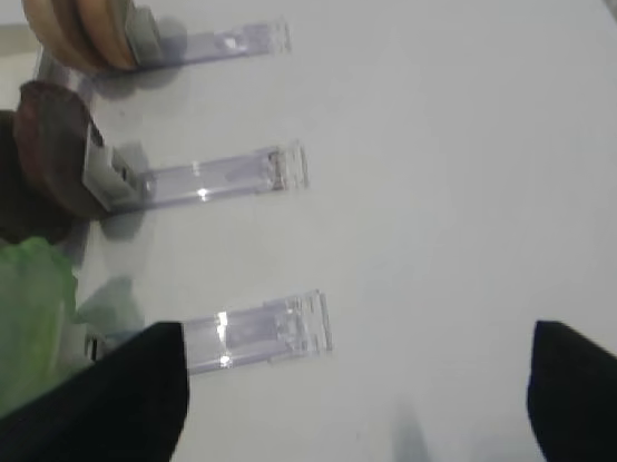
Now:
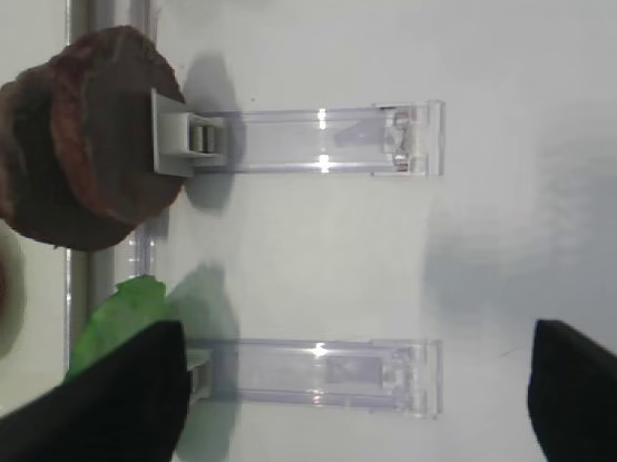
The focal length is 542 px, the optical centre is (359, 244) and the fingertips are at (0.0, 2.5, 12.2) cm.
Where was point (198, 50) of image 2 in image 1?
[124, 141]
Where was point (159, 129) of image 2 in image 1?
[90, 156]
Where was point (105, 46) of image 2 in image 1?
[59, 90]
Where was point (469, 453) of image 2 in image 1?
[361, 377]
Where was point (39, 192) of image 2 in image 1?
out of view
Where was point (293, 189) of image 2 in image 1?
[194, 212]
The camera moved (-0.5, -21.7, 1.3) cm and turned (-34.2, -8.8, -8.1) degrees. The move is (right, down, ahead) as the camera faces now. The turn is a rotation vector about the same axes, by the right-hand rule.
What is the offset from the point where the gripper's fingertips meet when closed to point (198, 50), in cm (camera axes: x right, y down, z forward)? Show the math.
Same point in image 1: (124, 141)
Lens distortion: small
With the camera's turn undone = (124, 141) rotated by (34.2, 8.8, 8.1) degrees = (198, -317)
Parallax in y = -317 - 50 = -367 px
Pixels from centre = -317 - 244 = -561 px
Depth = (focal length × move down - pixels from centre × move ahead) / parallax = (542 × (-21.7) - (-561) × 1.3) / (-367) = (-11761.4 - (-729.3)) / (-367) = -11032.1 / (-367) = 30.1 cm
Right of the camera = (x - centre x) × depth / focal length = (198 - 359) × 30.1 / 542 = -8.9 cm
Down from the camera = (y - centre y) × depth / focal length = (50 - 244) × 30.1 / 542 = -10.8 cm
Offset = (right, down, depth) - fingertips = (-8.9, -10.8, 30.1) - (0.0, 2.5, 12.2) = (-8.9, -13.3, 17.9) cm
If I closed now, would that point be between the fingertips? no
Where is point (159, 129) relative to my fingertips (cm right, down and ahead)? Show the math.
Same point in image 1: (90, 156)
Lens distortion: small
With the camera's turn undone = (90, 156) rotated by (34.2, 8.8, 8.1) degrees = (158, -293)
Parallax in y = -293 - 129 = -422 px
Pixels from centre = -293 - 244 = -537 px
Depth = (focal length × move down - pixels from centre × move ahead) / parallax = (542 × (-21.7) - (-537) × 1.3) / (-422) = (-11761.4 - (-698.1)) / (-422) = -11063.3 / (-422) = 26.2 cm
Right of the camera = (x - centre x) × depth / focal length = (159 - 359) × 26.2 / 542 = -9.7 cm
Down from the camera = (y - centre y) × depth / focal length = (129 - 244) × 26.2 / 542 = -5.6 cm
Offset = (right, down, depth) - fingertips = (-9.7, -5.6, 26.2) - (0.0, 2.5, 12.2) = (-9.7, -8.1, 14.0) cm
If I closed now, would that point be between the fingertips? no
